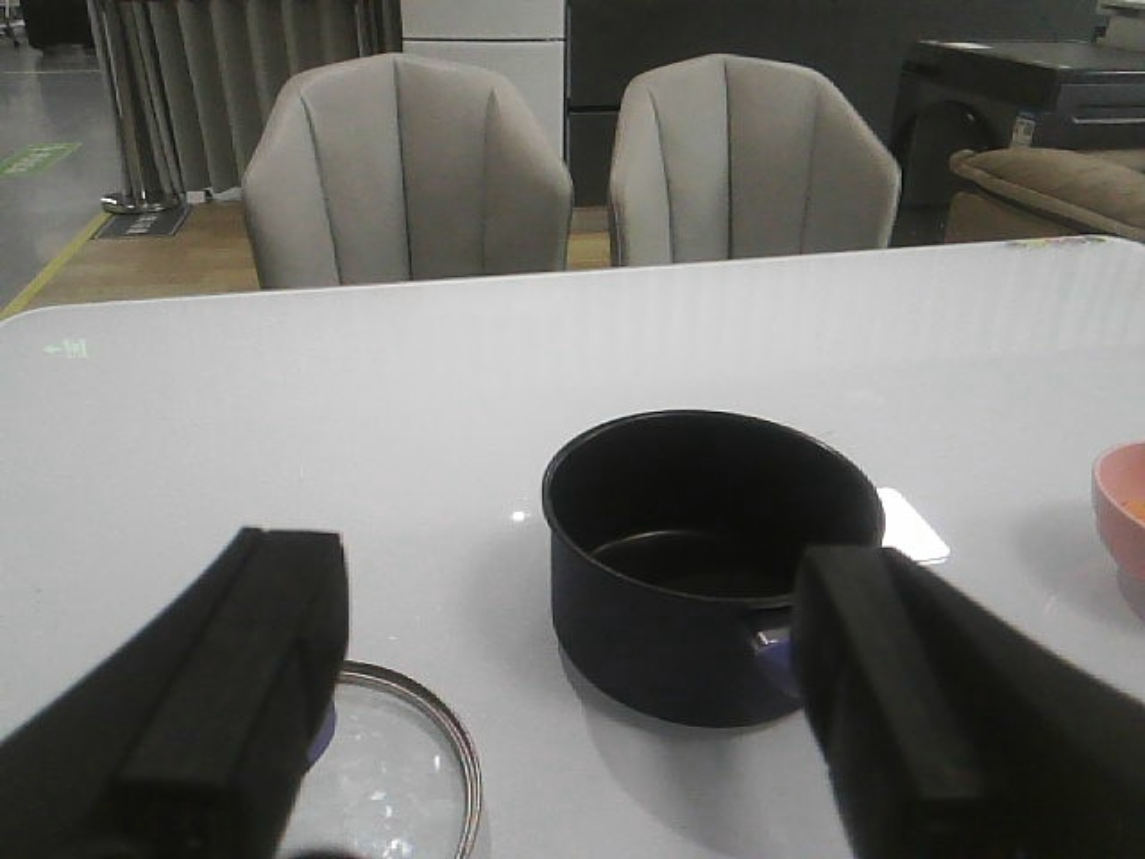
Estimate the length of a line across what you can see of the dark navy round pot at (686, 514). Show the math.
True size ≈ 17.4 cm
Edge pixels: (612, 695), (758, 420)
Apparent size = √((758 − 612)² + (695 − 420)²) = 311 px
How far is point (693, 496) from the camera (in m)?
0.538
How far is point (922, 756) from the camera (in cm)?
7.8
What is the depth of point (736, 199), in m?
1.471
